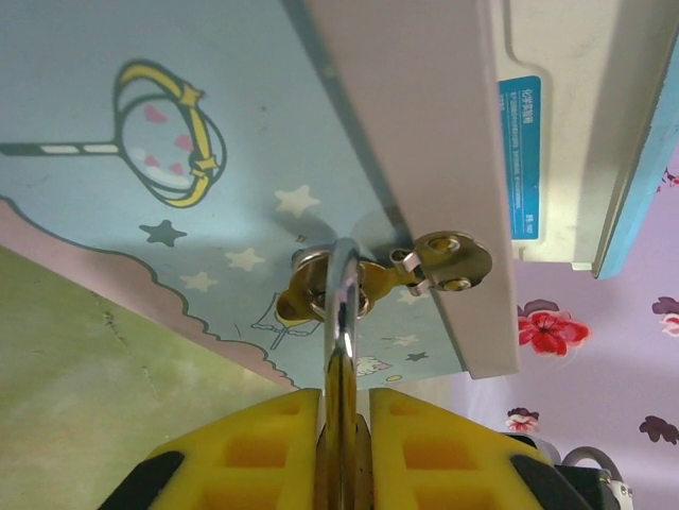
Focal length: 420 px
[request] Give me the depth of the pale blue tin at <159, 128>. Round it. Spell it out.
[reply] Six centimetres.
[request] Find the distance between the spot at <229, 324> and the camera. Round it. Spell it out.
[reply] Ten centimetres.
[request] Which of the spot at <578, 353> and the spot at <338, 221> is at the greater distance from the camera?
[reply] The spot at <578, 353>.
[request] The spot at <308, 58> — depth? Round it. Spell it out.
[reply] Five centimetres.
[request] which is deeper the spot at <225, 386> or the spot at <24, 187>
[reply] The spot at <225, 386>.
